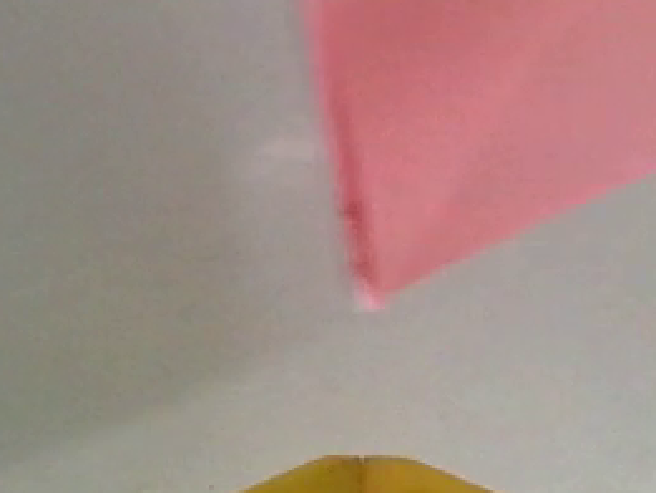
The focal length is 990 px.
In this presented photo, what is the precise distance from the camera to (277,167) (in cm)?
9.8

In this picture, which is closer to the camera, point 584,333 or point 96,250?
point 96,250

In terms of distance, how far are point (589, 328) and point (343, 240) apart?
0.04m

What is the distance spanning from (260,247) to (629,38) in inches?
1.87

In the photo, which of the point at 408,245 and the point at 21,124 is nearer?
the point at 21,124

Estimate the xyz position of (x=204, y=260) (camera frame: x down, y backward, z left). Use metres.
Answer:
(0.001, -0.100, 0.012)

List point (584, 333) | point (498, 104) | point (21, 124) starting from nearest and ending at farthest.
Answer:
point (21, 124), point (498, 104), point (584, 333)

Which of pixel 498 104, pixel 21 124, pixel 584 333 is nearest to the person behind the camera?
pixel 21 124

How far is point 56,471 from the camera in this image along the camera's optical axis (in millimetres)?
105

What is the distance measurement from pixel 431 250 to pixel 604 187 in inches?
0.94

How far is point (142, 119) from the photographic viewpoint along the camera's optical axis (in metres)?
0.09

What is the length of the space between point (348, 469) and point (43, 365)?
0.03 m

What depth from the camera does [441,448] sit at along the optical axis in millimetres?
128

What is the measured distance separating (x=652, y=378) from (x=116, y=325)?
78mm

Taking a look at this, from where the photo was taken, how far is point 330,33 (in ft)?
0.31

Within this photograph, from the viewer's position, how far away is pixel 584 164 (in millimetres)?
115

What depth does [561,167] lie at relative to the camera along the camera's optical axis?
0.11 metres

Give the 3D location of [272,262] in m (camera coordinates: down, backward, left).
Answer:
(0.002, -0.104, 0.006)

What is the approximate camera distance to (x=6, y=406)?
0.10 m

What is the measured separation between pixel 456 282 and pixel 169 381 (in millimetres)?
34

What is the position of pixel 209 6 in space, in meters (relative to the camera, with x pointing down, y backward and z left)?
(-0.022, -0.088, 0.011)

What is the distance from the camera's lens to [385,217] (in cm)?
10.7

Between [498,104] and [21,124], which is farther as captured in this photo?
[498,104]
